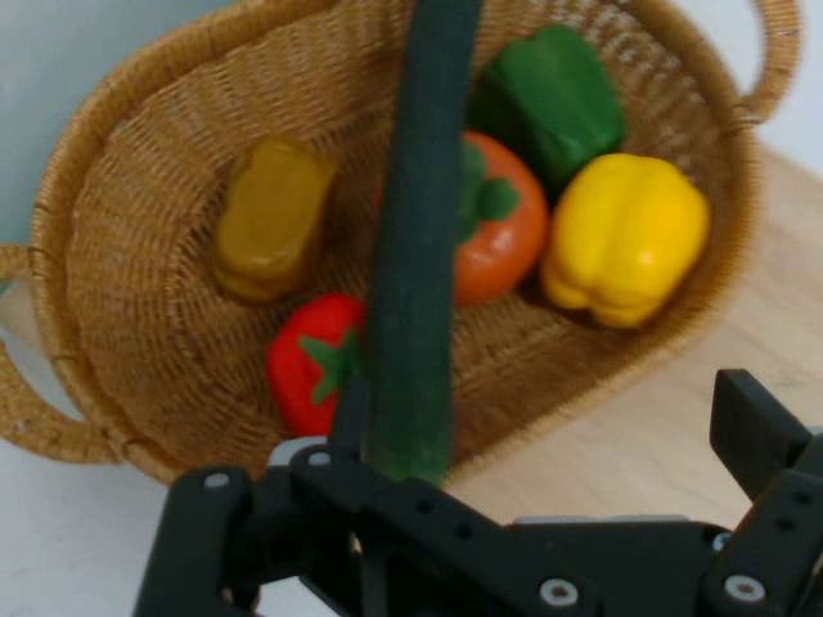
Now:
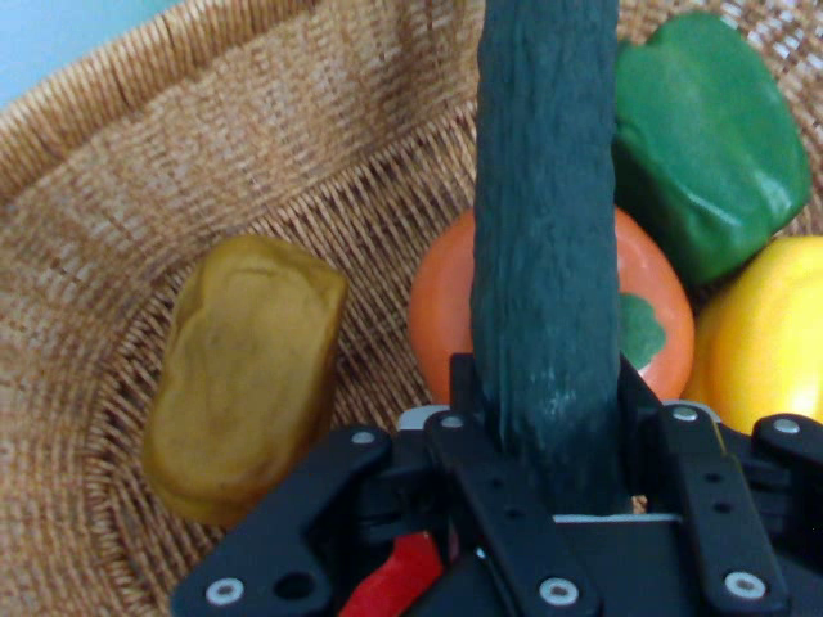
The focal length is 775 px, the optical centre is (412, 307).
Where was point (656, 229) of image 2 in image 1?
[528, 149]
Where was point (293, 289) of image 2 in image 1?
[306, 165]
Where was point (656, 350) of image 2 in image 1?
[514, 202]
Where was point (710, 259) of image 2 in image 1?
[557, 165]
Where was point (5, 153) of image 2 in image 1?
[145, 68]
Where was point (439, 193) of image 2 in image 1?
hidden
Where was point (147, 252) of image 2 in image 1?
[213, 152]
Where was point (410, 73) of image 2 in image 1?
[390, 60]
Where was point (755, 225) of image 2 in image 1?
[583, 146]
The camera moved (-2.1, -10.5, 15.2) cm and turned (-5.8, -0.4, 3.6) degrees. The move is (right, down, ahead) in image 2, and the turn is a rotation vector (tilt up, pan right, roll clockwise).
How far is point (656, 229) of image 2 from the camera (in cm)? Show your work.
Same point in image 1: (528, 149)
Lens distortion: small
Without the rotation = (528, 149) rotated by (5.8, 0.4, -3.6) degrees = (524, 58)
Parallax in y = 58 - 229 = -171 px
Pixels from centre = 58 - 307 = -249 px
Depth = (focal length × move down - pixels from centre × move ahead) / parallax = (775 × (-10.5) - (-249) × 15.2) / (-171) = (-8137.5 - (-3784.8)) / (-171) = -4352.7 / (-171) = 25.5 cm
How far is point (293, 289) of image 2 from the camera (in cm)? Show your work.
Same point in image 1: (306, 165)
Lens distortion: small
Without the rotation = (306, 165) rotated by (5.8, 0.4, -3.6) degrees = (298, 89)
Parallax in y = 89 - 289 = -200 px
Pixels from centre = 89 - 307 = -218 px
Depth = (focal length × move down - pixels from centre × move ahead) / parallax = (775 × (-10.5) - (-218) × 15.2) / (-200) = (-8137.5 - (-3313.6)) / (-200) = -4823.9 / (-200) = 24.1 cm
